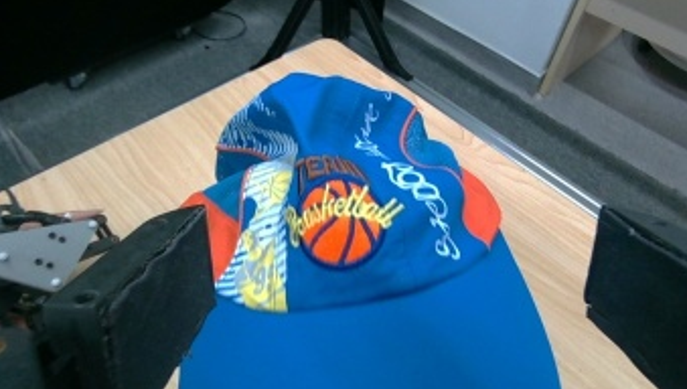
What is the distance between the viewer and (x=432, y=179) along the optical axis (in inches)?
7.35

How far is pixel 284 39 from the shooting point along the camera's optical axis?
1.561 meters

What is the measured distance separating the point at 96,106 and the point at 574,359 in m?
1.595

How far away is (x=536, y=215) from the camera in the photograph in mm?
489

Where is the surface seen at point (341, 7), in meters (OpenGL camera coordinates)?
(-0.005, 0.673, -1.581)

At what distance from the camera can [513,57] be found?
153.1 centimetres

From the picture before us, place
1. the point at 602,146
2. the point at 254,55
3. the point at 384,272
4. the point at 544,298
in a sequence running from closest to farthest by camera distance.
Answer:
the point at 384,272 → the point at 544,298 → the point at 602,146 → the point at 254,55

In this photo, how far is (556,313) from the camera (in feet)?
1.365

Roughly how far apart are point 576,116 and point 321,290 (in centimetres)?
156.4

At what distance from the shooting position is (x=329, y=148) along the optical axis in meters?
0.194

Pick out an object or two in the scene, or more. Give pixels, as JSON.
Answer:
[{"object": "blue brim", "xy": [369, 357]}]

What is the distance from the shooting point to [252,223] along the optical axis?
19.5cm

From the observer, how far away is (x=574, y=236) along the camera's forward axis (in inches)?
18.61

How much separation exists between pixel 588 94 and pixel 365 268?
168.1cm

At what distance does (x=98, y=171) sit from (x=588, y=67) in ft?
5.622

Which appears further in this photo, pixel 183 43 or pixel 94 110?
pixel 183 43

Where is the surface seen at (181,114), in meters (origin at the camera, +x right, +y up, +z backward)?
(-0.212, 0.105, -0.588)

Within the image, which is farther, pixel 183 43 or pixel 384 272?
pixel 183 43
